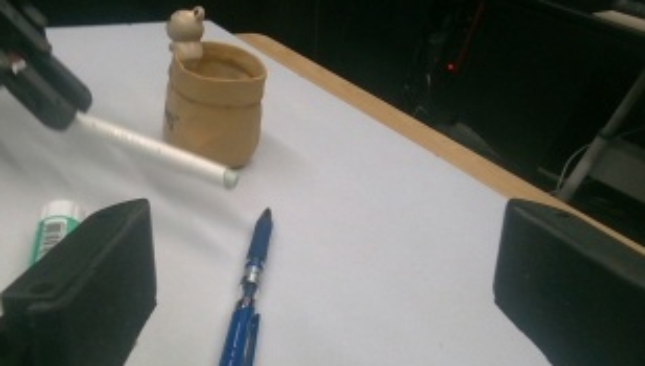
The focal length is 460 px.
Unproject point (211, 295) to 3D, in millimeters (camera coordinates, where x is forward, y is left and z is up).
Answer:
(247, 62, -63)

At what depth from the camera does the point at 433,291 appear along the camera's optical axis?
0.974 ft

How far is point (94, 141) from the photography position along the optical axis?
13.40 inches

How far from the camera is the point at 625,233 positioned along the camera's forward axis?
1745mm

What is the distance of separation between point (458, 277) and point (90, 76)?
14.92 inches

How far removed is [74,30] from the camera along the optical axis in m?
0.517

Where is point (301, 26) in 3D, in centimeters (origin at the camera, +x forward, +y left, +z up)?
(150.9, 7.2, 51.6)

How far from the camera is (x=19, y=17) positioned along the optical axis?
0.279m

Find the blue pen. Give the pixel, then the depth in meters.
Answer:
(245, 306), 0.235 meters

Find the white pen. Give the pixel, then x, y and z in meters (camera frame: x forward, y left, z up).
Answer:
(153, 153), at (0.276, 0.106, 0.018)

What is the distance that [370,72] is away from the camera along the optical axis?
153.4 cm

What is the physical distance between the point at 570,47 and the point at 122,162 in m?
1.677

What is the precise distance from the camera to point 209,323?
23.1 cm

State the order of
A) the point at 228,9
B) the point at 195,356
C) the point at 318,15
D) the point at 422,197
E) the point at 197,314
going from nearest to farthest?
the point at 195,356
the point at 197,314
the point at 422,197
the point at 228,9
the point at 318,15

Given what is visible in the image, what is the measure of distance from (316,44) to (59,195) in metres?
1.338

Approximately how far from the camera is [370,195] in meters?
0.375

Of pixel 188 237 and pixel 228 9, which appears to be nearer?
pixel 188 237

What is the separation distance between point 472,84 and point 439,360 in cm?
189.2

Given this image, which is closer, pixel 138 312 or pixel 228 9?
pixel 138 312
